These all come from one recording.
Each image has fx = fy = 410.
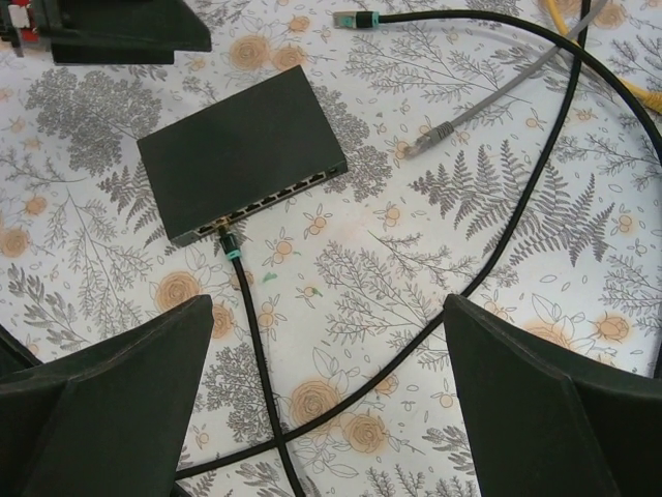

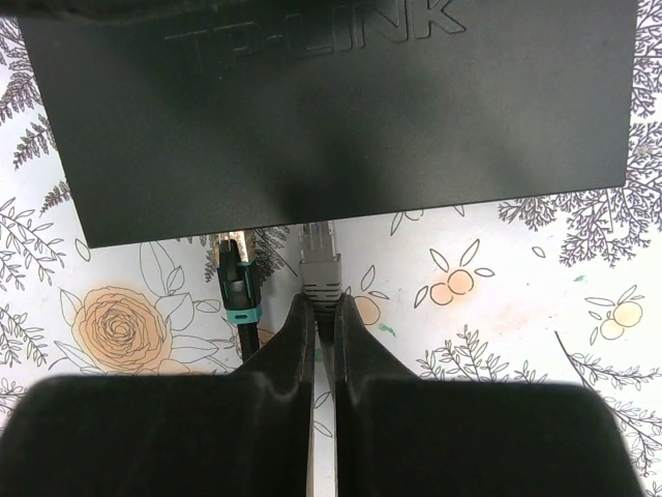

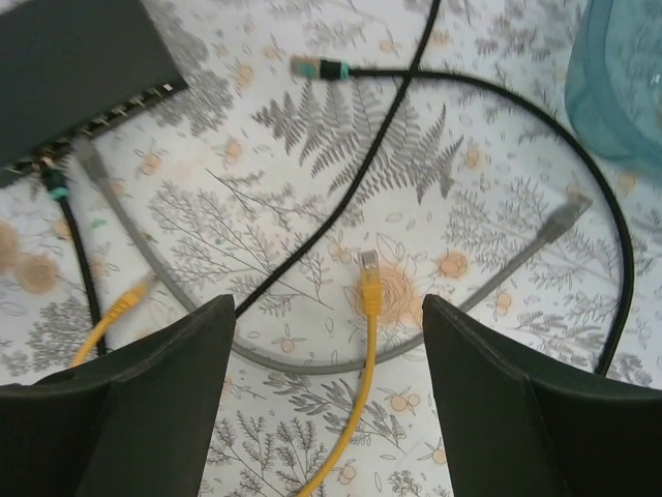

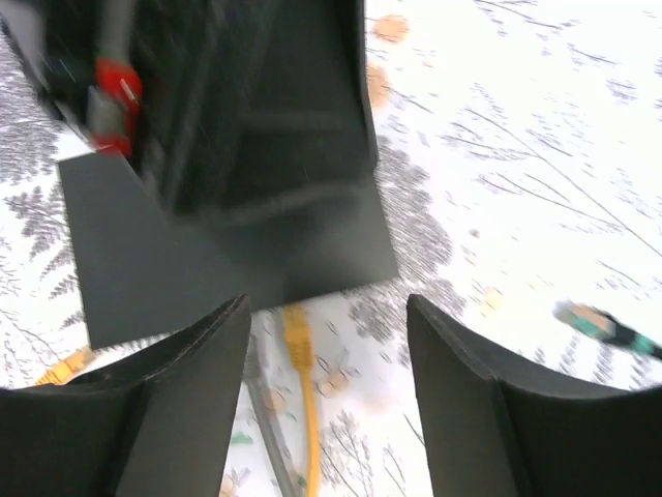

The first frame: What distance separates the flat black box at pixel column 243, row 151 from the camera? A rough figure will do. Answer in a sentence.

Seen from the camera, the flat black box at pixel column 243, row 151 lies at a depth of 13 inches.

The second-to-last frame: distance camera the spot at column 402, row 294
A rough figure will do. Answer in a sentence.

The estimated depth of the spot at column 402, row 294 from the camera is 12 inches.

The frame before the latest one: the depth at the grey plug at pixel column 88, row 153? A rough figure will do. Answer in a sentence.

The estimated depth of the grey plug at pixel column 88, row 153 from the camera is 11 inches.

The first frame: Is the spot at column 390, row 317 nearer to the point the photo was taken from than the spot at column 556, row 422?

No.

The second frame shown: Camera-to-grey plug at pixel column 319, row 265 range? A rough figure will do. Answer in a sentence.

Seen from the camera, the grey plug at pixel column 319, row 265 lies at a depth of 5 inches.

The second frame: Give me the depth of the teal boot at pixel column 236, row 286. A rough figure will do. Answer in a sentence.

The range from the camera to the teal boot at pixel column 236, row 286 is 5 inches.

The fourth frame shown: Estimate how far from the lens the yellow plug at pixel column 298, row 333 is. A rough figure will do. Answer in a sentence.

The distance between the lens and the yellow plug at pixel column 298, row 333 is 8 inches.

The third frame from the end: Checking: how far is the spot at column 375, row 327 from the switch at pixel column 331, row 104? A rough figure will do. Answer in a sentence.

As the crow flies, the spot at column 375, row 327 to the switch at pixel column 331, row 104 is 3 inches.

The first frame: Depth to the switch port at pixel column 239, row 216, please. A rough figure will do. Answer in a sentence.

The switch port at pixel column 239, row 216 appears at a camera distance of 13 inches.

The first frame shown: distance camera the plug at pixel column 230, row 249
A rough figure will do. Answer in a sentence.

The camera's distance to the plug at pixel column 230, row 249 comes out to 13 inches.

